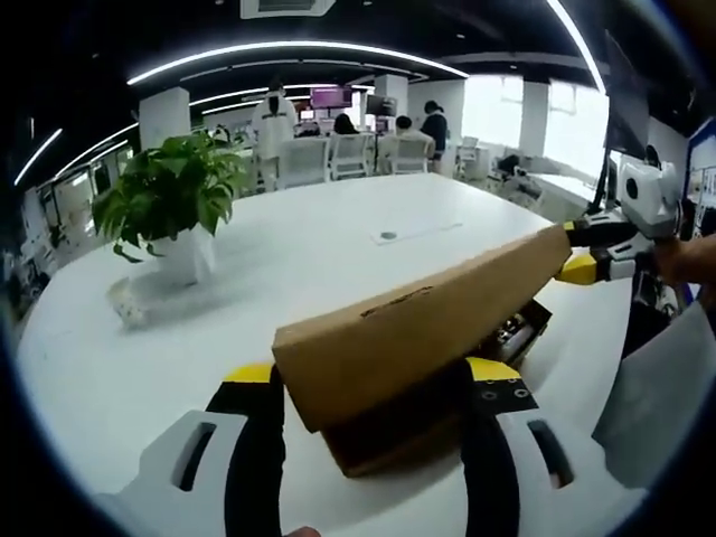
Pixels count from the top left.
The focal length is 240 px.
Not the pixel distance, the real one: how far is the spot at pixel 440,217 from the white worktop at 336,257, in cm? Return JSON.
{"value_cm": 37}
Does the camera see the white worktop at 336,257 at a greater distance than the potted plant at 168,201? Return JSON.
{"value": true}
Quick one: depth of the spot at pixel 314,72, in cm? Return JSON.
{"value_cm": 468}
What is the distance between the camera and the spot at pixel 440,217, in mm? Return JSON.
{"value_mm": 702}
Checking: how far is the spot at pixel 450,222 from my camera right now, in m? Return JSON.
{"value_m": 0.68}
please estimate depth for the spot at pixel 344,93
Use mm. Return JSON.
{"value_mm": 2799}
